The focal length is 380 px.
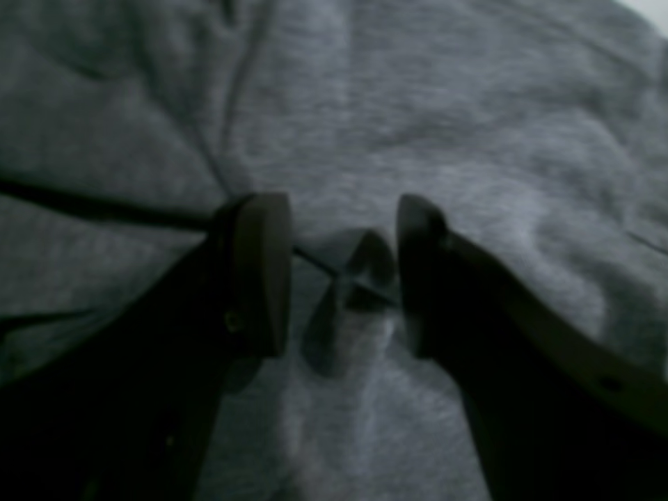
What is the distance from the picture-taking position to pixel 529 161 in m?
0.131

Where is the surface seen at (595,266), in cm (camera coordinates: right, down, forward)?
(9.4, 0.6, 13.4)

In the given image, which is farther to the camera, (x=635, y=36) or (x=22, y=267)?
(x=635, y=36)

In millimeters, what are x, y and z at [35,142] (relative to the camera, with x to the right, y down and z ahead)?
(-77, -28, 99)

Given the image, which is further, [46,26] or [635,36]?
[635,36]

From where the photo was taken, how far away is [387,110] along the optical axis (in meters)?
0.122

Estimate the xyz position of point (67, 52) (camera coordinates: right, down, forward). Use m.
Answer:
(-0.072, -0.053, 0.103)

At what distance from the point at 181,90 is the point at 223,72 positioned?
1.3 cm

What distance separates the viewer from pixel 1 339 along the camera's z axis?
95 mm

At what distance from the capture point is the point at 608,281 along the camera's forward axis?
0.135 meters

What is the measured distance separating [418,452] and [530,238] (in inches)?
3.16

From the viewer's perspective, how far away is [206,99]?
0.107 m

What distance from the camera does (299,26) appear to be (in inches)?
4.52

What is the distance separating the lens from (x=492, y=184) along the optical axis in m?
0.127

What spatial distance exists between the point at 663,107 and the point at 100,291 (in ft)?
0.678

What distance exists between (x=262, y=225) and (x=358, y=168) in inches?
1.77

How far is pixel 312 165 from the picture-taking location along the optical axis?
0.115 meters

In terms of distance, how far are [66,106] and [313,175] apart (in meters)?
0.068

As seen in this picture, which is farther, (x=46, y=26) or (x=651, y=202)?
(x=651, y=202)

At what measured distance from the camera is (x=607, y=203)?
0.455ft
